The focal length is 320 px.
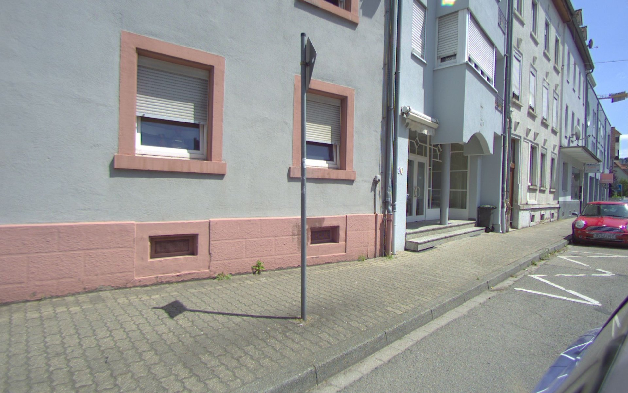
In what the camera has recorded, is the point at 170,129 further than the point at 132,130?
Yes

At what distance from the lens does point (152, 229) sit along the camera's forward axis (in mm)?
4408

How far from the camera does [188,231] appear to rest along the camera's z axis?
15.3 ft

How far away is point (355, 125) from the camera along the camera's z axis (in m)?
6.41

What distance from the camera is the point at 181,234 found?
15.2 feet

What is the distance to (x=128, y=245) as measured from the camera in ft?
13.9

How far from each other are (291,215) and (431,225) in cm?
485

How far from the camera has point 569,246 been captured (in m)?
9.91

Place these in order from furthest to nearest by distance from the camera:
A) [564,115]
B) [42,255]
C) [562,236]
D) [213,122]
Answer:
1. [564,115]
2. [562,236]
3. [213,122]
4. [42,255]

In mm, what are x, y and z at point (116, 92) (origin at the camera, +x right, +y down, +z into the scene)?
(-2504, -1252, 4214)

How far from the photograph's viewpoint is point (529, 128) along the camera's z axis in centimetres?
1395

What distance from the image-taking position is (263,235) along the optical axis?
528 cm

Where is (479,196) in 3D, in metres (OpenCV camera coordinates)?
(6.31, 0.12, 12.04)

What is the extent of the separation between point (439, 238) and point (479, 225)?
14.2 feet

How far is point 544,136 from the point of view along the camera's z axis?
1588 centimetres

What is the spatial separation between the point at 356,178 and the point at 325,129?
1110 millimetres

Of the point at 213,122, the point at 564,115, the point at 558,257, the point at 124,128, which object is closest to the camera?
the point at 124,128

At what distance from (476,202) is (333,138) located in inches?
316

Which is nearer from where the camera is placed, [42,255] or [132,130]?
[42,255]

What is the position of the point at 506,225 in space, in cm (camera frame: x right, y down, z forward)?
(715, 113, 1178)

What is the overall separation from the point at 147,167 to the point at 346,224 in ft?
11.6

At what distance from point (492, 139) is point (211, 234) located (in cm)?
901

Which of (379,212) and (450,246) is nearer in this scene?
(379,212)
